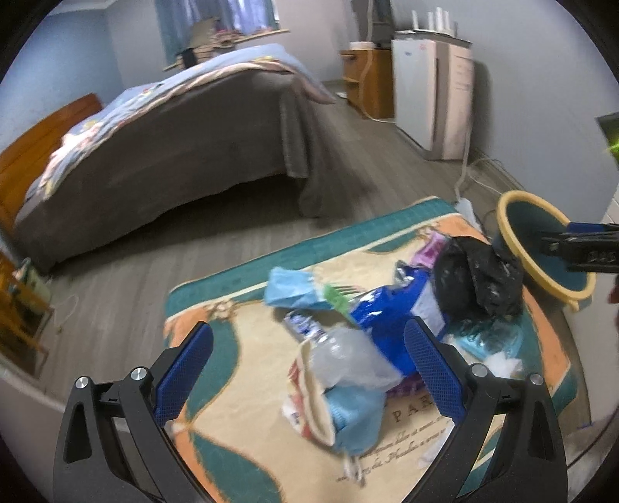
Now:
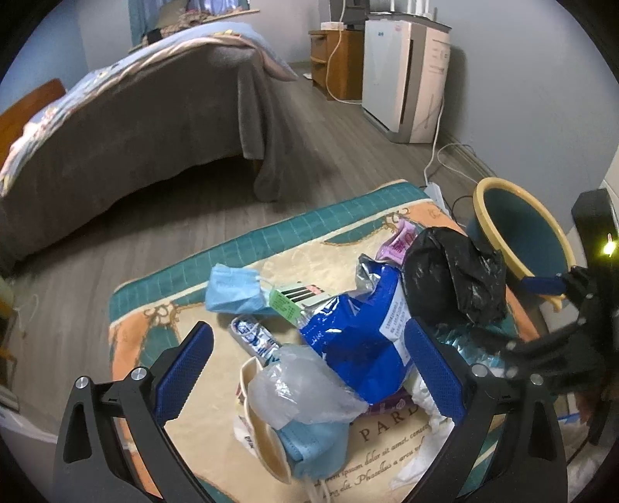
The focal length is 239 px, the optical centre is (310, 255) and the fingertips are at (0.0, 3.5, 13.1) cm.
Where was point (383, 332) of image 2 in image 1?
[415, 312]
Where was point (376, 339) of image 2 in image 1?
[409, 317]
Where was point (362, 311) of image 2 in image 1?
[399, 298]
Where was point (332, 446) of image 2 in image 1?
[369, 416]
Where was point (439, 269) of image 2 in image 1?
[463, 271]
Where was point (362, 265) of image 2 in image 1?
[398, 269]
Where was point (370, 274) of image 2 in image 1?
[405, 277]
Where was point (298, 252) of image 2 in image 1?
[343, 259]
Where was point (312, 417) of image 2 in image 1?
[358, 378]
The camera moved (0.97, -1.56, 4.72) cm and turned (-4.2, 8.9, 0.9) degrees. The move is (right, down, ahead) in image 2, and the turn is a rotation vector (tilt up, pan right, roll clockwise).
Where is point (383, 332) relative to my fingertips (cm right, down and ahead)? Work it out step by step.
Match in image 1: (415, 312)
Lens distortion: small
Without the rotation = (415, 312) rotated by (4.2, -8.9, -0.9) degrees = (373, 290)
Disparity in y = 290 - 332 = -42 px
Pixels from centre = 290 - 255 = 35 px
Depth = (focal length · move down - pixels from centre · move ahead) / disparity = (239 · (-1.56) - 35 · 4.72) / (-42) = (-372.84 - 165.2) / (-42) = -538.04 / (-42) = 12.8 cm
Right of the camera ≈ 4.2 cm
Down from the camera ≈ 4.5 cm
From the fingertips = (right, down, depth) - fingertips = (4.2, 4.5, 12.8) - (0.0, 3.5, 13.1) = (4.2, 1.0, -0.3) cm
Would the fingertips close on that exact spot? maybe
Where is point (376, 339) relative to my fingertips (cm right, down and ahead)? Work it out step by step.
Match in image 1: (409, 317)
Lens distortion: small
Without the rotation = (409, 317) rotated by (4.2, -8.9, -0.9) degrees = (367, 295)
Disparity in y = 295 - 339 = -44 px
Pixels from centre = 295 - 255 = 40 px
Depth = (focal length · move down - pixels from centre · move ahead) / disparity = (239 · (-1.56) - 40 · 4.72) / (-44) = (-372.84 - 188.8) / (-44) = -561.64 / (-44) = 12.8 cm
Right of the camera ≈ 3.8 cm
Down from the camera ≈ 4.9 cm
From the fingertips = (right, down, depth) - fingertips = (3.8, 4.9, 12.8) - (0.0, 3.5, 13.1) = (3.8, 1.4, -0.3) cm
Would the fingertips close on that exact spot? maybe
